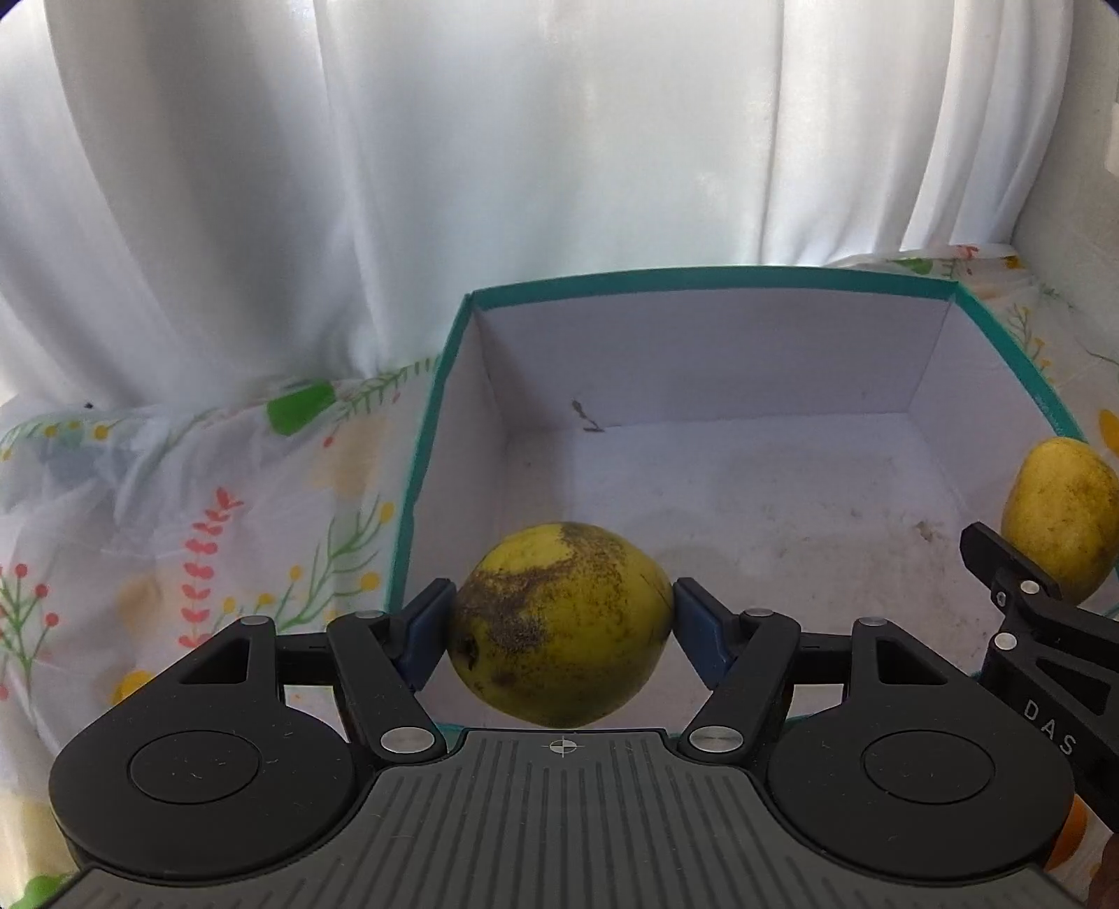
### How much is the width of the speckled yellow-green fruit? Roughly is fine.
52 mm.

### Does the speckled yellow-green fruit or the teal-rimmed box sit farther from the camera?
The teal-rimmed box.

